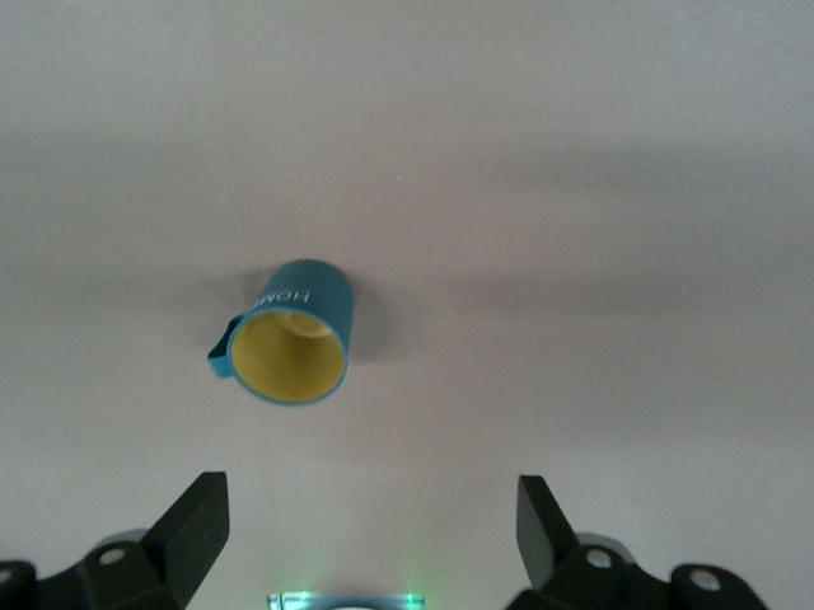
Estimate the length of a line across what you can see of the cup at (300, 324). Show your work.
Actual size ~ 11.8 cm
Edge pixels: (259, 397), (333, 267)
Apparent size = sqrt((333 - 259)**2 + (397 - 267)**2) = 150 px
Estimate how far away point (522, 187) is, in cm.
38.4
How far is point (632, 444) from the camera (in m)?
0.507
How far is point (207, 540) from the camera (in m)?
0.135
